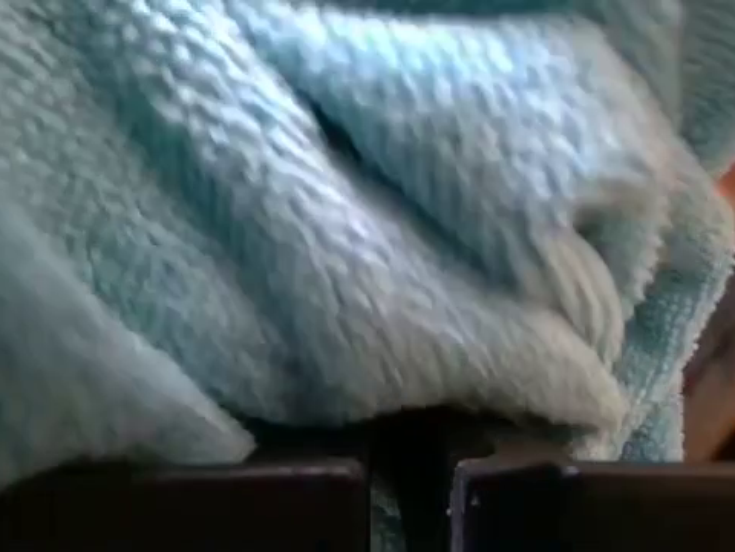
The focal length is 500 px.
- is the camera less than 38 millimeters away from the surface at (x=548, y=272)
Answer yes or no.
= No.
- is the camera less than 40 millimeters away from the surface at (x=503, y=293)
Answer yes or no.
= No.
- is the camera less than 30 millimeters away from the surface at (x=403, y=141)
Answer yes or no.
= No.
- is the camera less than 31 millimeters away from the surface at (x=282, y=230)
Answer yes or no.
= No.
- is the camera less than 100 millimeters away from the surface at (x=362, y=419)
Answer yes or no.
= Yes.
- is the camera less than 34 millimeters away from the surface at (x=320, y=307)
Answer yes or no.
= No.
